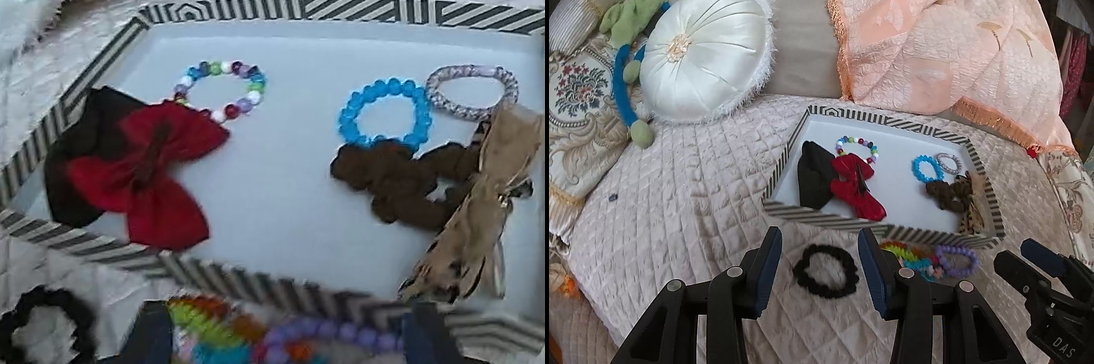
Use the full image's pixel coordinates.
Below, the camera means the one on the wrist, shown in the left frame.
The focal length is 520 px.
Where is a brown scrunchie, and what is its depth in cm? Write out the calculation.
Location: (393, 178)
Edge pixels: (400, 225), (405, 145)
Span in pixels = sqrt((405 - 400)**2 + (225 - 145)**2) = 80 px
Actual span ~ 4.2 cm
Distance from the camera = focal length * actual span / span in pixels = 520 * 4.2 / 80 = 27.3 cm
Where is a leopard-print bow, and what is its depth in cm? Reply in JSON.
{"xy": [486, 216], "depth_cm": 21.4}
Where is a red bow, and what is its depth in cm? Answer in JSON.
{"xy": [151, 170], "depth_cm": 28.0}
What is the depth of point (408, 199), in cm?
24.9
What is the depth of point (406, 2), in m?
0.338
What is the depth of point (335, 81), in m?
0.346
